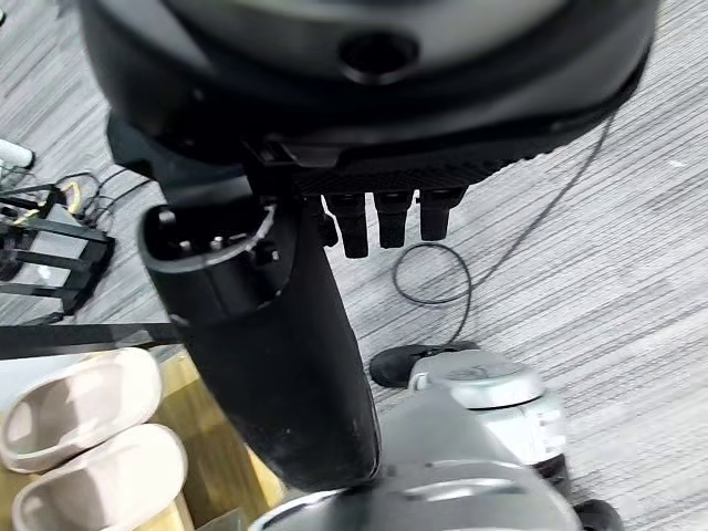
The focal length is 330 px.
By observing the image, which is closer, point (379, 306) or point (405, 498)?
point (405, 498)

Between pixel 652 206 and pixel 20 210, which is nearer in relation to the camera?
pixel 652 206

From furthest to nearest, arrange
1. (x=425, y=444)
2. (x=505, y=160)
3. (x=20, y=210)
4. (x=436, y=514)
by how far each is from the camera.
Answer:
(x=20, y=210), (x=425, y=444), (x=436, y=514), (x=505, y=160)

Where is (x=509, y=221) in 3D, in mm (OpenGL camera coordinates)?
(263, 92, -562)

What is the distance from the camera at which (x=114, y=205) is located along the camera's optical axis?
80.3 cm

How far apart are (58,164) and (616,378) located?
1316 millimetres

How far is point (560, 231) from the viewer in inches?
21.21

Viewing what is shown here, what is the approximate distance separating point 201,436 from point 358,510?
53.1 centimetres

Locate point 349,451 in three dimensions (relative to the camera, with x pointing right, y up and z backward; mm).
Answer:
(-1, -46, -87)

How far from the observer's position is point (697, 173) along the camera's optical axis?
49.2 cm

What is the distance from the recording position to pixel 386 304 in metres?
0.605

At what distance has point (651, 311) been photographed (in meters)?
0.496

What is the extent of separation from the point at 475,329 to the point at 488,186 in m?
0.247

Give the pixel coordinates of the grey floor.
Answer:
(621,288)

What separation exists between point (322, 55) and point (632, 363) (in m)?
0.638

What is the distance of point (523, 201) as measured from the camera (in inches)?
22.02

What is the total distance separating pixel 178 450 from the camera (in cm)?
34.5

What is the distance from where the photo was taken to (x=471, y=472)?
12.3cm
